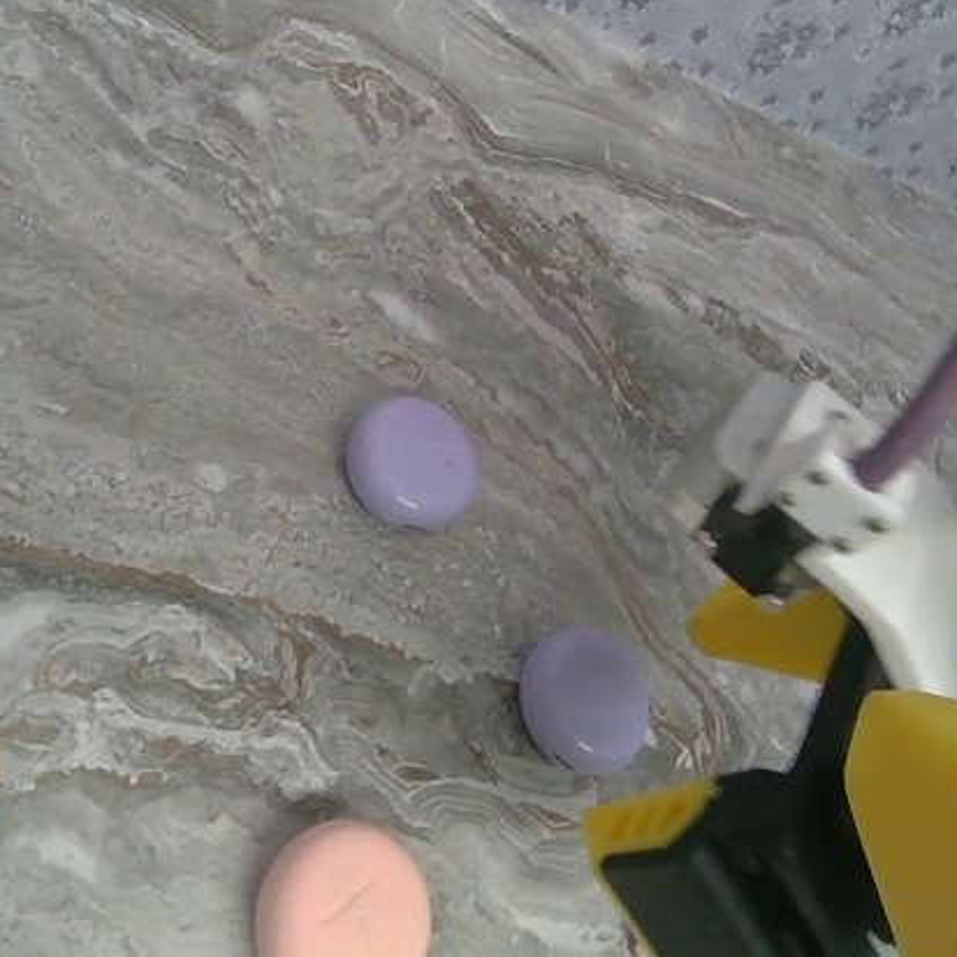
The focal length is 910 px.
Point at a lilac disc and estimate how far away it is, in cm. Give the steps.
Pixel: (582, 684)
Edges: (585, 629), (585, 772)
Span in pixels = 772 - 629 = 143 px
Physical span ≈ 4.8 cm
Depth = focal length · physical span / span in pixels = 910 · 4.8 / 143 = 30.5 cm
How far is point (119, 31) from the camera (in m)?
0.37
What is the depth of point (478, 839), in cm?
28.8
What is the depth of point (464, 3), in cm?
50.1
